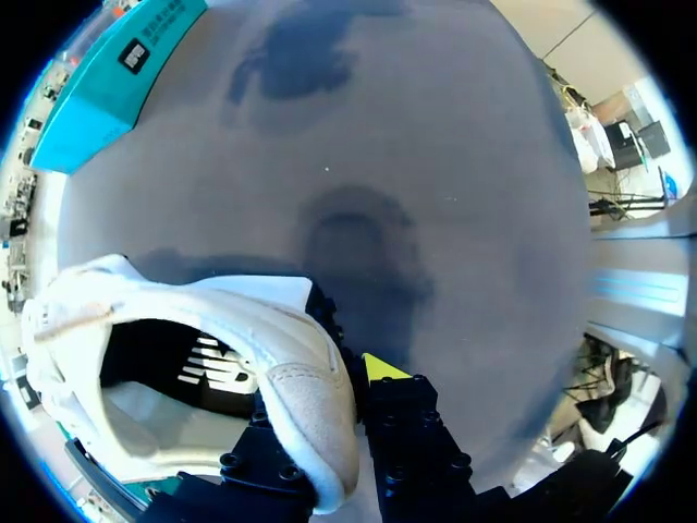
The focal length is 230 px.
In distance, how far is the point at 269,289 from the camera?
0.412ft

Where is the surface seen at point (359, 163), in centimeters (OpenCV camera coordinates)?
(1.1, -8.4, 17.6)

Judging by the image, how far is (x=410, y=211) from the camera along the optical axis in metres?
0.178

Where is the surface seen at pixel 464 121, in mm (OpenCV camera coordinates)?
(118, -145, 174)

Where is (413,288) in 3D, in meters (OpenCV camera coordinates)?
(0.054, 0.017, 0.181)

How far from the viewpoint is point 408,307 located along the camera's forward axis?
0.182m

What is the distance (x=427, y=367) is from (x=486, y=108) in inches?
10.92

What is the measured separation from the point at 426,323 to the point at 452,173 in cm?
13.3

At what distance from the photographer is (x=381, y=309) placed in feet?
0.597

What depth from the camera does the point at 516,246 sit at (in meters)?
0.181

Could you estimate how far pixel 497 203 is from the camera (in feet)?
0.586

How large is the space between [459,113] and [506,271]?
164mm

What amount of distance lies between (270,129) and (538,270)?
302mm

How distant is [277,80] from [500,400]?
0.428 m

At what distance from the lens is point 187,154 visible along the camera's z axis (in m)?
0.173

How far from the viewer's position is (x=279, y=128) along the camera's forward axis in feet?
0.569

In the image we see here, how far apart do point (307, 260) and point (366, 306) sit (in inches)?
2.32

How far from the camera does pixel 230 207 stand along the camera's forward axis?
0.176 m
